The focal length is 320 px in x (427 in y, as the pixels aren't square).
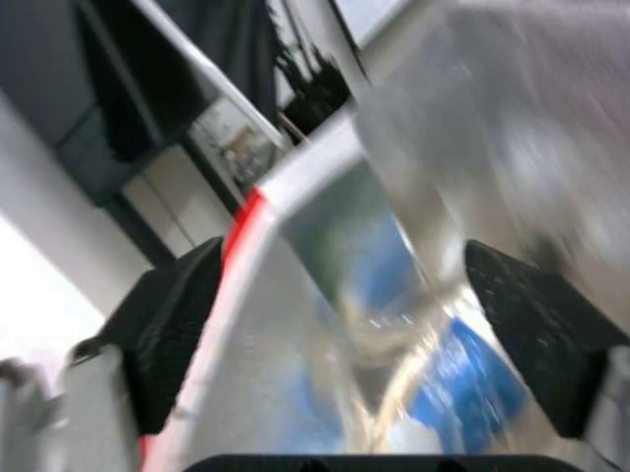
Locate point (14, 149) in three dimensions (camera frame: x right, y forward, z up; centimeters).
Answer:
(-65.3, 68.1, 14.6)

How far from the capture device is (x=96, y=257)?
0.758 metres

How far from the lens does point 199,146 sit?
46.68 inches

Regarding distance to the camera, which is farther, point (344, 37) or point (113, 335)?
point (344, 37)

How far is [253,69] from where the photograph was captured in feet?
3.486

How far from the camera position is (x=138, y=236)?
0.778 meters

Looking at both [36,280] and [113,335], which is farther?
[36,280]

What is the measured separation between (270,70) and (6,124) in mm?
713

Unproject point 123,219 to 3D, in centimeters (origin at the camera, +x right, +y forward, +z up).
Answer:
(-46.0, 75.5, 3.6)

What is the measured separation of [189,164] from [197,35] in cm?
34.7

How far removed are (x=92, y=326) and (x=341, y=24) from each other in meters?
1.854

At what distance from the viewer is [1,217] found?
2.032 feet

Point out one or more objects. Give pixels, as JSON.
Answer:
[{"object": "takeout container", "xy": [426, 373]}]

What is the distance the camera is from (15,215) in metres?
0.639

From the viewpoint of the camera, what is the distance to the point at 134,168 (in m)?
0.724

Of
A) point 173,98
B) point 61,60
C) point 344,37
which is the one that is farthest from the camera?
point 344,37

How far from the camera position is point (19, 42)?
60.2 cm

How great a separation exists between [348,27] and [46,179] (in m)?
1.759
